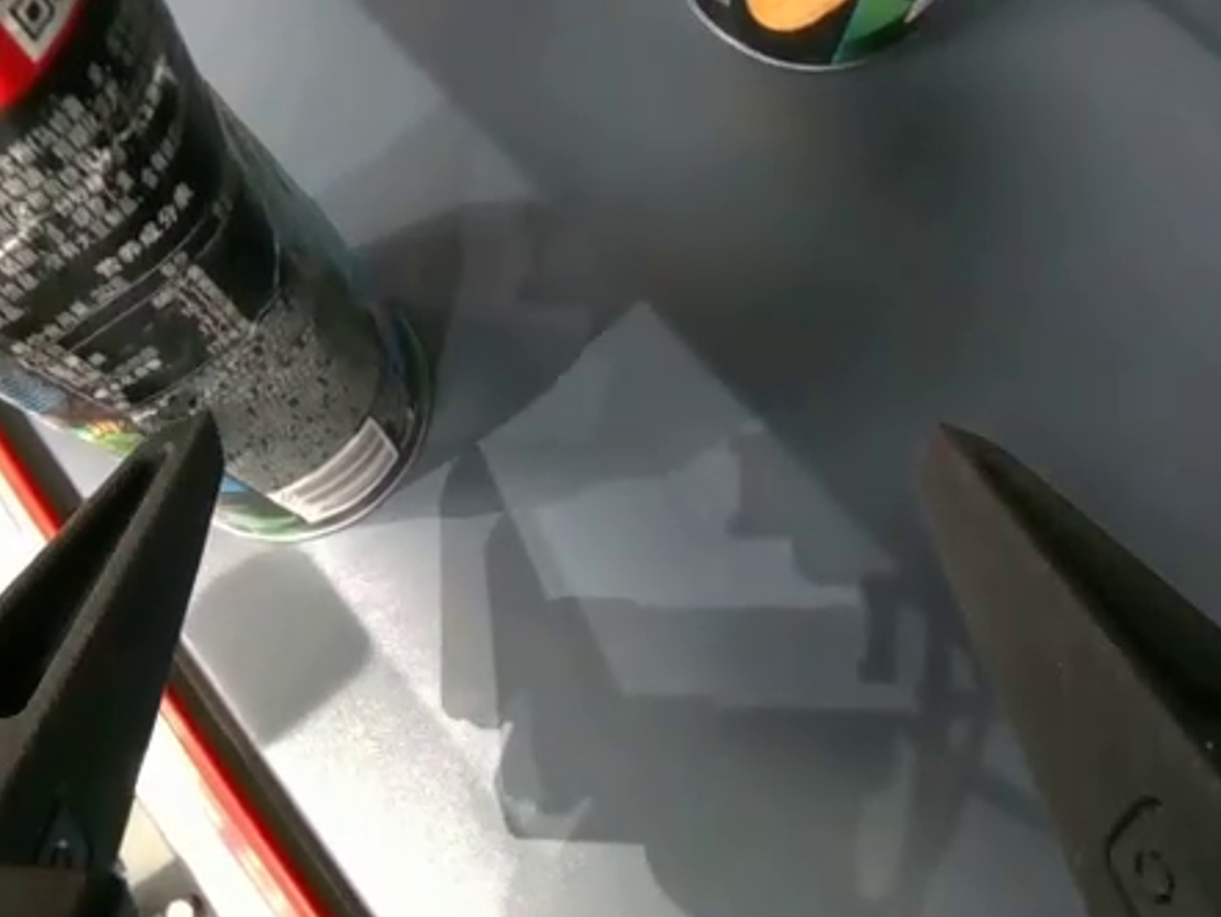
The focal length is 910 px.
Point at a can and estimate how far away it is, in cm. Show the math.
Position in the image: (810, 23)
Edge pixels: (708, 24), (918, 24)
Apparent size = 918 - 708 = 210 px
True size ≈ 5.4 cm
Distance = focal length × true size / apparent size = 910 × 5.4 / 210 = 23.4 cm
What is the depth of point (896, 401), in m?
0.228
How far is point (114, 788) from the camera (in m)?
0.087
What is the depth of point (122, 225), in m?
0.107
